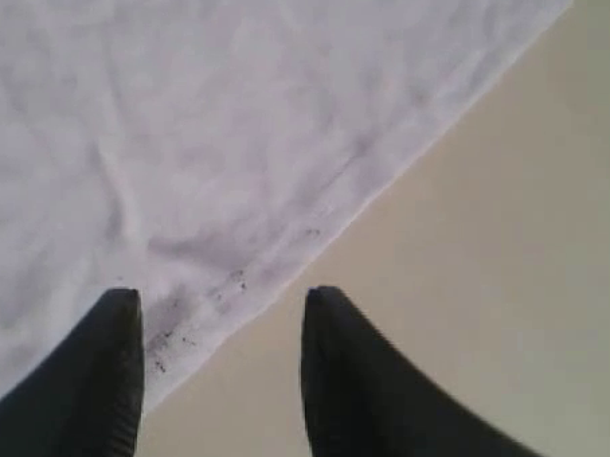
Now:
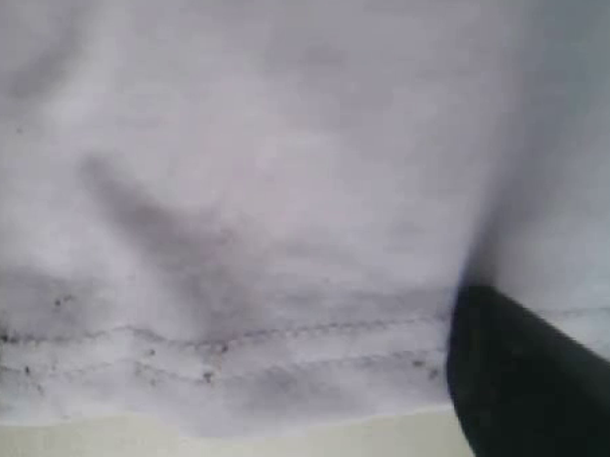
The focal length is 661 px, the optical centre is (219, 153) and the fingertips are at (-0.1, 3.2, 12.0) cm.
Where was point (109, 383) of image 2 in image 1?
[212, 322]
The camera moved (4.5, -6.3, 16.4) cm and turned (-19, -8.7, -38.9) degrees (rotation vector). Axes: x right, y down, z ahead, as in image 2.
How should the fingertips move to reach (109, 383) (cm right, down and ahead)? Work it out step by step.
Match in image 1: (212, 322)
Lens distortion: small
Without the rotation = (212, 322) rotated by (19, 8.7, 38.9) degrees = (274, 107)
Parallax in y = 107 − 383 = -276 px
Pixels from centre = 107 − 153 = -46 px
Depth = (focal length × move down − pixels from centre × move ahead) ÷ parallax = (661 × (-6.3) − (-46) × 16.4) ÷ (-276) = (-4164.3 − (-754.4)) ÷ (-276) = -3409.9 ÷ (-276) = 12.4 cm
Right of the camera = (x − centre x) × depth ÷ focal length = (109 − 219) × 12.4 ÷ 661 = -2.1 cm
Down from the camera = (y − centre y) × depth ÷ focal length = (383 − 153) × 12.4 ÷ 661 = 4.3 cm
Offset = (right, down, depth) − fingertips = (-2.1, 4.3, 12.4) − (-0.1, 3.2, 12.0) = (-2.0, 1.1, 0.4) cm
Between the fingers? maybe
